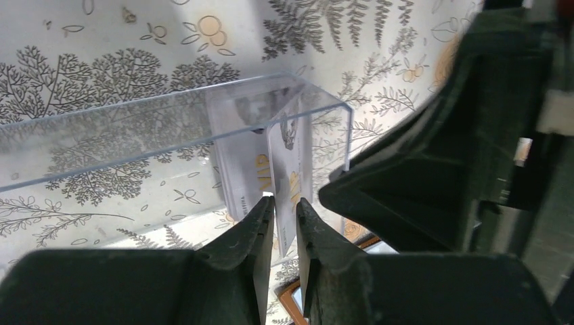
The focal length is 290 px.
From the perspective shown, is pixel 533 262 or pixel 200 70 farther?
pixel 200 70

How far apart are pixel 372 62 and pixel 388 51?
0.045 ft

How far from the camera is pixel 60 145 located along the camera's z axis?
14.9 centimetres

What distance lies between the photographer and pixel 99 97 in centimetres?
14.6

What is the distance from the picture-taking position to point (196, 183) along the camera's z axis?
0.19 meters

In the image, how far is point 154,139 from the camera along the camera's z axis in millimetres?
167

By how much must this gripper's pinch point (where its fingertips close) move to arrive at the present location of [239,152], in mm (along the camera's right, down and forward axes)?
(-28, -27, 30)

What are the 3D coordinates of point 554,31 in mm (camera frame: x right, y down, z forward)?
(56, -28, 61)

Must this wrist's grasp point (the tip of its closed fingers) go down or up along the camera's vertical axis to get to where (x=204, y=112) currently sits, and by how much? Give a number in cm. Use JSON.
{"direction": "up", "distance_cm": 5.0}

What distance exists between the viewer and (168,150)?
172mm

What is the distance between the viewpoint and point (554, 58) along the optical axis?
59 millimetres

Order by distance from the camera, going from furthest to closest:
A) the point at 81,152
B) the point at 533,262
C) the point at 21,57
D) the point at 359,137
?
the point at 359,137 → the point at 81,152 → the point at 21,57 → the point at 533,262

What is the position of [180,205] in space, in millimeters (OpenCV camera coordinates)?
(-73, 27, 197)

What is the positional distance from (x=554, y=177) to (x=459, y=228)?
0.04 meters

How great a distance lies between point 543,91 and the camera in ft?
0.21

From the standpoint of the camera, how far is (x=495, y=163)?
78 millimetres

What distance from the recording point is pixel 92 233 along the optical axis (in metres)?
0.18

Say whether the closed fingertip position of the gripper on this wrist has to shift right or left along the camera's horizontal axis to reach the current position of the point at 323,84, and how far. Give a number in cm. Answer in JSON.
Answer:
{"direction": "right", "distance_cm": 2.6}

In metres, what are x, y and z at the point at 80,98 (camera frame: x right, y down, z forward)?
(-0.103, -0.033, 0.142)

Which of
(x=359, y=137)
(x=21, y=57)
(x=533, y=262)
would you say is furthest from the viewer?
(x=359, y=137)

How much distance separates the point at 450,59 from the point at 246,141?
17.7cm

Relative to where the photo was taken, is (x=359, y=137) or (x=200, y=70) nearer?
(x=200, y=70)

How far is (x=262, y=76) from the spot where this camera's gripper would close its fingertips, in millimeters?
77

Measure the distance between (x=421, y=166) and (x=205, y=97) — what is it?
0.12 m

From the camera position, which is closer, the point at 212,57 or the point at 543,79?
the point at 543,79

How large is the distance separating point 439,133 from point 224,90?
0.12 meters

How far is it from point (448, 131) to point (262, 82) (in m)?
0.11
